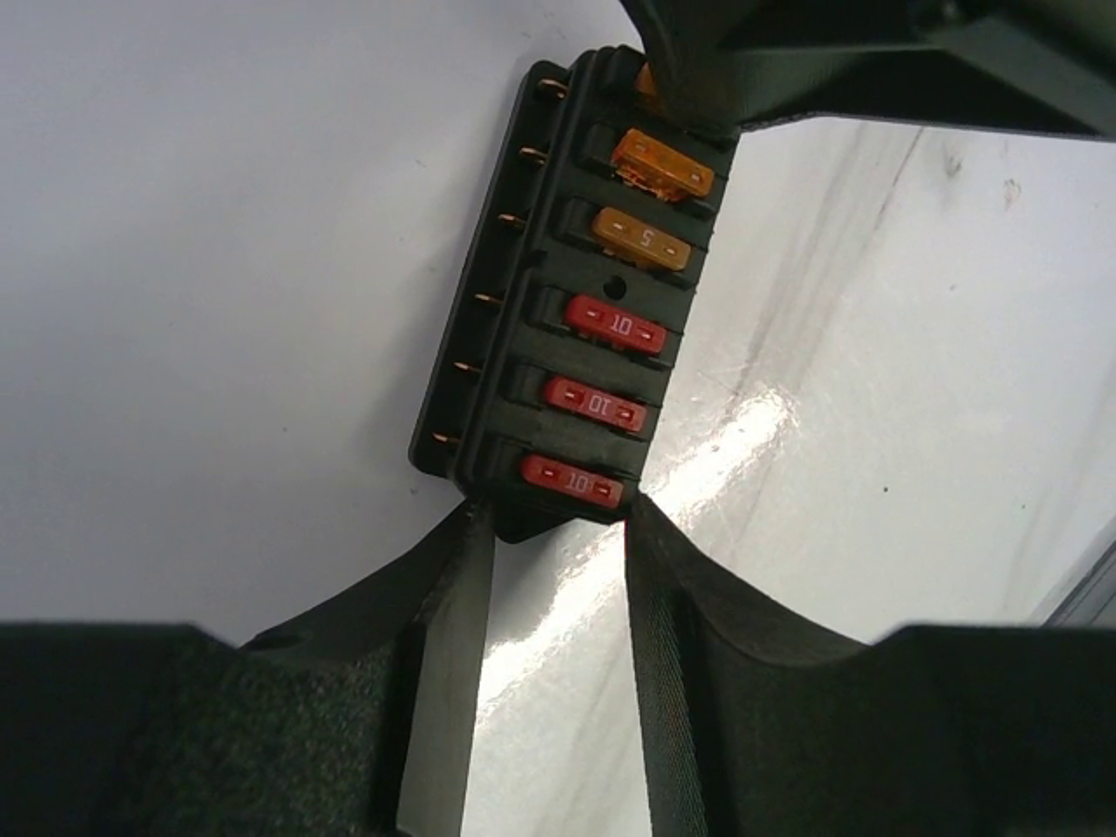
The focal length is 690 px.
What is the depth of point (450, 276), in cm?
15.5
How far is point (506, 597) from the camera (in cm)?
16.3
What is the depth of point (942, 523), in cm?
20.1
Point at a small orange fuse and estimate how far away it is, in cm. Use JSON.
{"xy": [649, 164], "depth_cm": 13.1}
